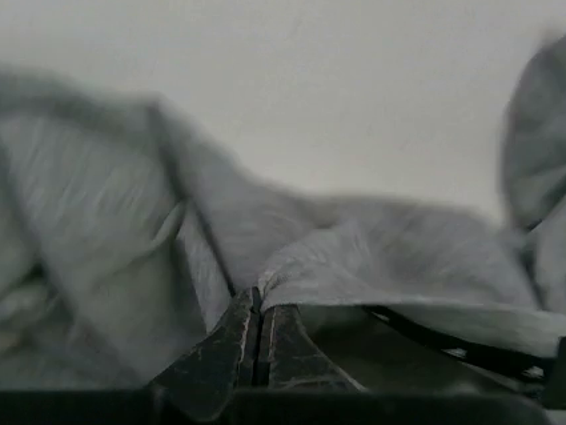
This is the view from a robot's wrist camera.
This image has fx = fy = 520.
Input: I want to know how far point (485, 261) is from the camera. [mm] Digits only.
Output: 306
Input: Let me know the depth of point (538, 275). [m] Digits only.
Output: 0.315
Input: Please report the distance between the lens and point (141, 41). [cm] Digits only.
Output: 26.3
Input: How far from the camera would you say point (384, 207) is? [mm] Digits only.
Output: 295
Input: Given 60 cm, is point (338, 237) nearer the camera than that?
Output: Yes.
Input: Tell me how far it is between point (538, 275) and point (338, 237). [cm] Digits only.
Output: 14.0
